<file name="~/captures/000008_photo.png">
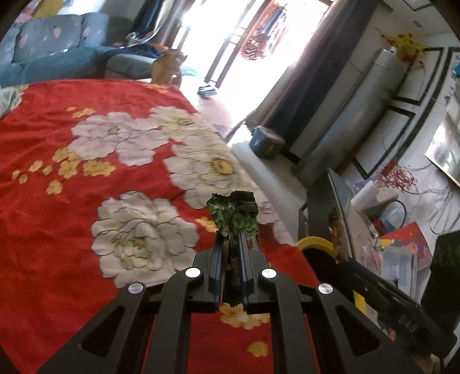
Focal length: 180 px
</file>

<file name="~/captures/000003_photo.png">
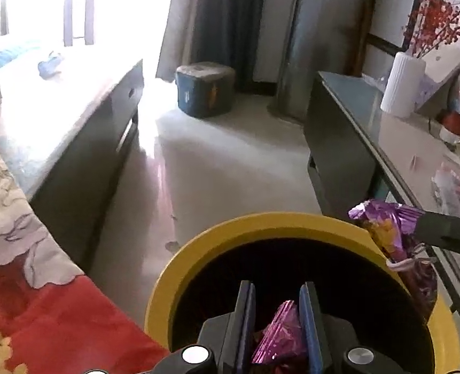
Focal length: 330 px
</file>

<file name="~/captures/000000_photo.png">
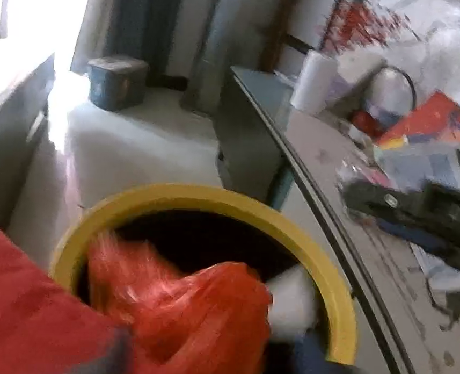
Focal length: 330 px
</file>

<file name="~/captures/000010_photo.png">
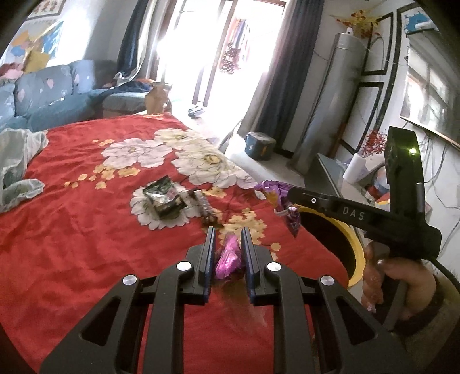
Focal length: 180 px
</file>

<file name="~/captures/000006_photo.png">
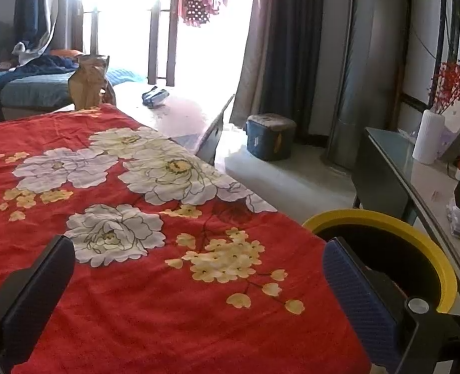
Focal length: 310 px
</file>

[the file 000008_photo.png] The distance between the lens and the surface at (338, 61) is 134 cm.
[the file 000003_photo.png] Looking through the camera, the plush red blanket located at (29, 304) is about 16 cm away.
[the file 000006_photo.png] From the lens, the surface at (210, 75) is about 275 cm away.
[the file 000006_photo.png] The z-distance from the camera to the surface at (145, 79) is 236 cm.
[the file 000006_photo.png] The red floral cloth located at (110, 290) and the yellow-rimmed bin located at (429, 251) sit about 48 cm from each other.
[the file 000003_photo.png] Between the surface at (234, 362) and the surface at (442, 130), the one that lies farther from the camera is the surface at (442, 130).
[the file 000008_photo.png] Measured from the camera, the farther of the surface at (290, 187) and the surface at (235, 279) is the surface at (290, 187).
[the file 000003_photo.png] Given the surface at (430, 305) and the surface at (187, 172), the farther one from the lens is the surface at (187, 172).
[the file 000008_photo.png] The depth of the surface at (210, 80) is 215 cm.
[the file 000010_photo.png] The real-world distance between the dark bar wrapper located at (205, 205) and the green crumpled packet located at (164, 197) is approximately 6 cm.
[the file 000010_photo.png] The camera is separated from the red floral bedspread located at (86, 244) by 16 cm.
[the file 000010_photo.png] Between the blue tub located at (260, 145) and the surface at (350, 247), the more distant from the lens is the blue tub located at (260, 145).
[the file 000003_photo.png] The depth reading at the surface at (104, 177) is 102 cm.
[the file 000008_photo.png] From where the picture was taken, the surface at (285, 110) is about 180 cm away.
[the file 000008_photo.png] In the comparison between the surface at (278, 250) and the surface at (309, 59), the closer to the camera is the surface at (278, 250).
